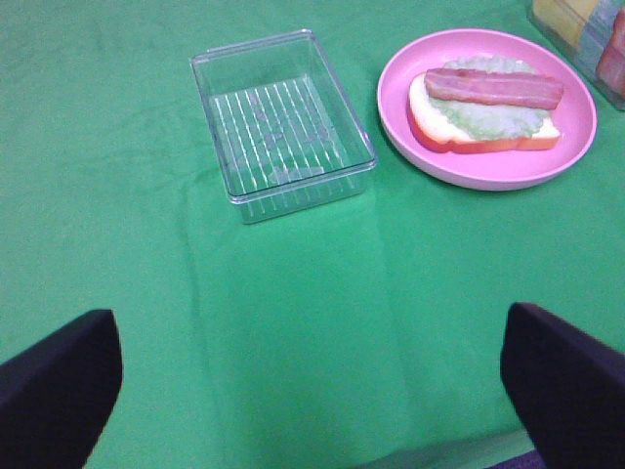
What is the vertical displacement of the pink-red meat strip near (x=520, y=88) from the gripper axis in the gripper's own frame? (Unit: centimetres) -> In the eye-in-hand camera, the up/down gap between the gripper's aim and the pink-red meat strip near (x=520, y=88) is 1.7cm up.
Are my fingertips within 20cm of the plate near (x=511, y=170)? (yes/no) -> No.
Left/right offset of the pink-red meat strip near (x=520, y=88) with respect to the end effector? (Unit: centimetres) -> I need to move sideways to line up with the pink-red meat strip near (x=520, y=88), and the move is 21.5cm to the right.
